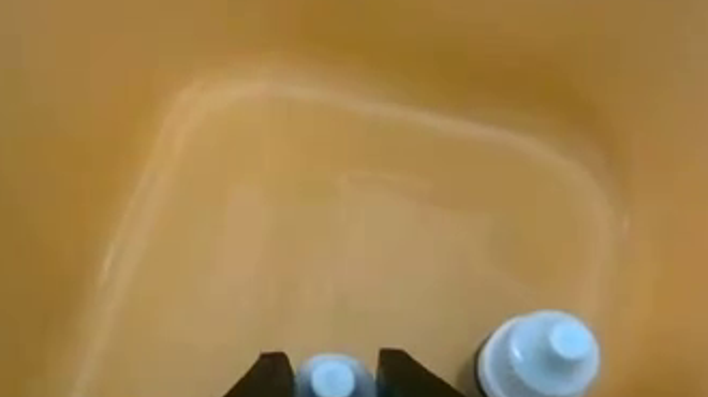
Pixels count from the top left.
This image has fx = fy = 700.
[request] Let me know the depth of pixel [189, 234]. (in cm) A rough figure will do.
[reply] 16 cm
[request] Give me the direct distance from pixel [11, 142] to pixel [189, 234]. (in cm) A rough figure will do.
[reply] 5 cm
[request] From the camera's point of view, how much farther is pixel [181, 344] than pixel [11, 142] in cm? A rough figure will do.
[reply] 3 cm
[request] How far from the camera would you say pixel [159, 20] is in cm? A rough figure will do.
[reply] 15 cm
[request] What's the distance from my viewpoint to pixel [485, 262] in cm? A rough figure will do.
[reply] 16 cm
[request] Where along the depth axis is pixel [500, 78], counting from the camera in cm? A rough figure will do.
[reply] 16 cm
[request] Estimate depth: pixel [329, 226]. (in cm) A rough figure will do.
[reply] 16 cm
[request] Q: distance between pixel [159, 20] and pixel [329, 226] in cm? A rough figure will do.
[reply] 6 cm
